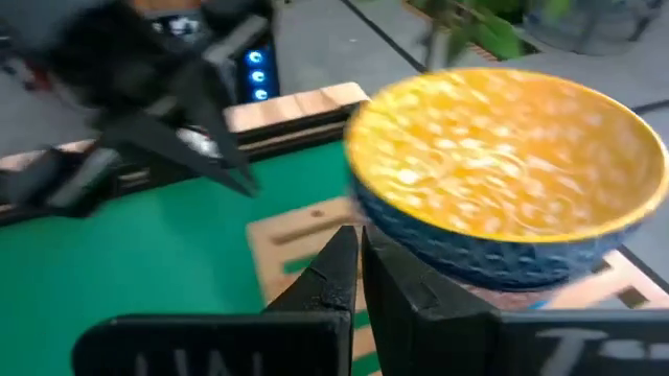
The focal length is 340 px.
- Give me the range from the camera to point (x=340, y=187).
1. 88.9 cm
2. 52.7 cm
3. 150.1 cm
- 2.
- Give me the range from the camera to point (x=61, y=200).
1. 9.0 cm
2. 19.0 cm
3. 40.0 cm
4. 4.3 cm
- 2.
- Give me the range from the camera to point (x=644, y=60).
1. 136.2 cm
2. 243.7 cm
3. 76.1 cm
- 2.
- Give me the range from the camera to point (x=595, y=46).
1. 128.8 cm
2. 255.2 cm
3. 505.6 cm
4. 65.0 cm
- 2.
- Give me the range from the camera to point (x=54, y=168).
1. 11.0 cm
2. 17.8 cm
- 2.
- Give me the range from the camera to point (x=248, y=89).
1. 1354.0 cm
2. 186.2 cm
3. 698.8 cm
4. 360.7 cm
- 2.
